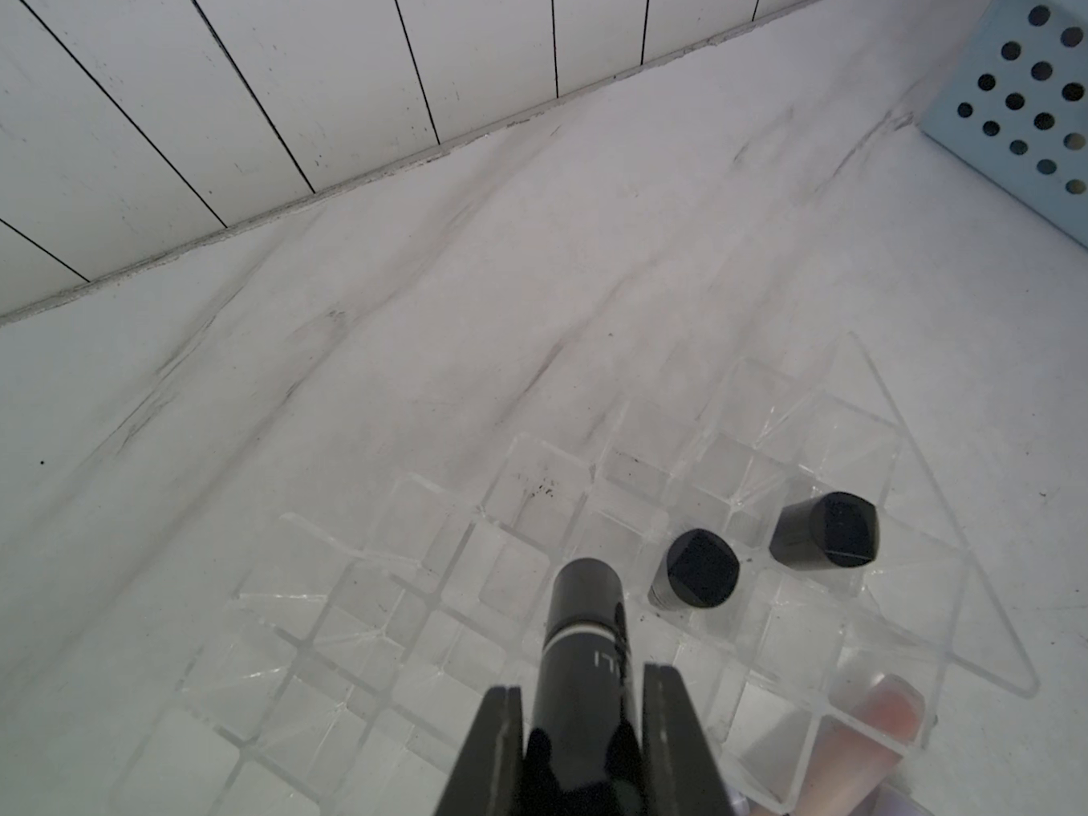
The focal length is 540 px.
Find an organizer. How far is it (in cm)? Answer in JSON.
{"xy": [289, 769], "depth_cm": 20.0}
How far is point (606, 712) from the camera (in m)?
0.084
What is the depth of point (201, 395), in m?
0.248
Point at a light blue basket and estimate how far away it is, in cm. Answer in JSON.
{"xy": [1053, 54], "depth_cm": 21.6}
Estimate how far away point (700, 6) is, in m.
0.304
